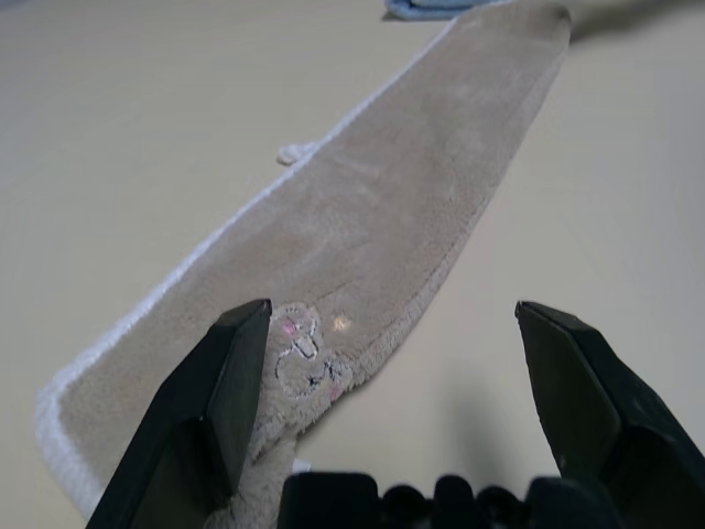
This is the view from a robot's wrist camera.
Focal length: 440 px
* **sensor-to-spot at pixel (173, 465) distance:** 2.8 inches
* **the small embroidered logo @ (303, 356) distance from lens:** 6.4 inches
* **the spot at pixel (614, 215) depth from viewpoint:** 8.6 inches
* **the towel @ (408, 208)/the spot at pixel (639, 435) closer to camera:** the spot at pixel (639, 435)
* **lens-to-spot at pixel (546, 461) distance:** 5.6 inches
